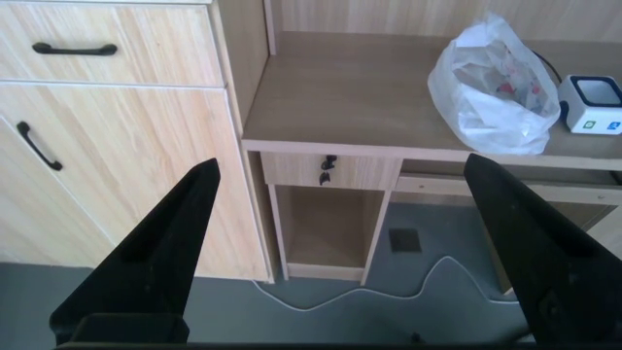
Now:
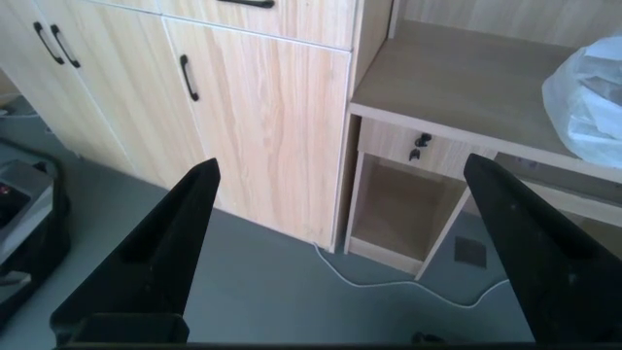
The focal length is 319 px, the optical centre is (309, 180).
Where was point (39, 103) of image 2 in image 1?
out of view
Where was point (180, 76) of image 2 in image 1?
[27, 146]
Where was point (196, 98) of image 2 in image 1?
[59, 167]
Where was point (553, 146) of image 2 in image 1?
[450, 143]
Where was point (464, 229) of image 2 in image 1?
[393, 221]
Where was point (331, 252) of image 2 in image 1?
[272, 282]
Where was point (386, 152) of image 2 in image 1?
[295, 179]
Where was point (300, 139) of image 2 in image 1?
hidden
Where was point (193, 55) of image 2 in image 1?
[35, 121]
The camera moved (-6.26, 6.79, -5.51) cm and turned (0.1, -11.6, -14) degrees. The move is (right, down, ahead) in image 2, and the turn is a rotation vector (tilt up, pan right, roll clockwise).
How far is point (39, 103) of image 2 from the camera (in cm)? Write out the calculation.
Same point in image 1: out of view, so can't triangulate
Estimated depth ≈ 102.1 cm
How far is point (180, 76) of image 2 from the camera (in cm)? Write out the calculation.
Same point in image 1: (27, 146)
Lens distortion: small
With the camera's turn undone = (27, 146) rotated by (-0.1, 11.6, 14) degrees = (139, 100)
Disparity in x = 139 − 180 = -41 px
Pixels from centre = 139 − 309 = -170 px
Depth = (focal length × move right − pixels from centre × move ahead) ÷ disparity = (319 × (-6.26) − (-170) × (-5.51)) ÷ (-41) = (-1996.94 − 936.7) ÷ (-41) = -2933.64 ÷ (-41) = 71.6 cm
